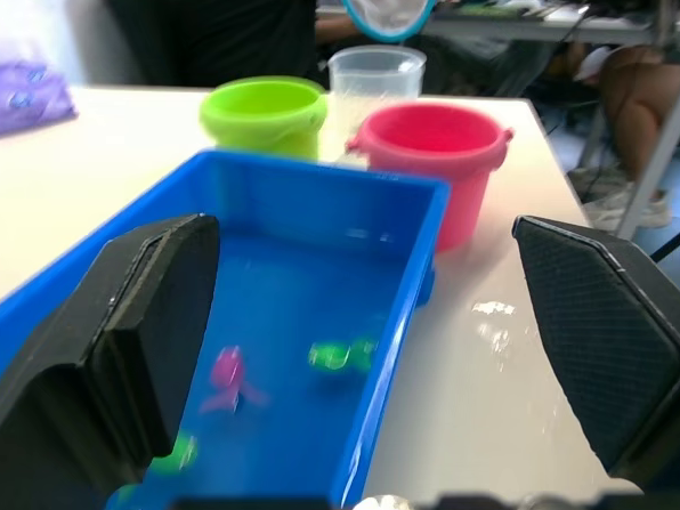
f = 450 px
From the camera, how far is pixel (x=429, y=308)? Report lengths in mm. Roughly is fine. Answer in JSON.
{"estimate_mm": 304}
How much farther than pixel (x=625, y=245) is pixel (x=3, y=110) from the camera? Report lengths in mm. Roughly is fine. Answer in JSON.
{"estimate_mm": 498}
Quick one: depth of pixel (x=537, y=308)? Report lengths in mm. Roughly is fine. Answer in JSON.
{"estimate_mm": 91}
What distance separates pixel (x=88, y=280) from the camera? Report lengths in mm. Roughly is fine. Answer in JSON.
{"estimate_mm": 63}
